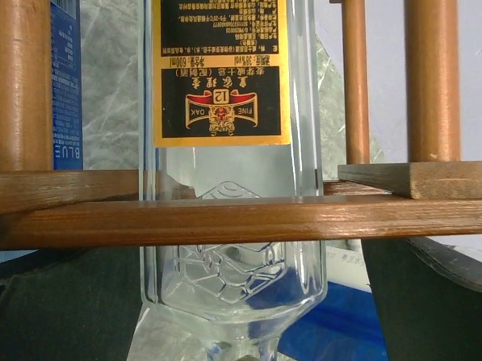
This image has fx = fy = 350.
how far the bottle at [231, 136] from gripper fingers
A) 0.074 m
B) 0.017 m
C) 0.028 m
D) 0.046 m
-> D
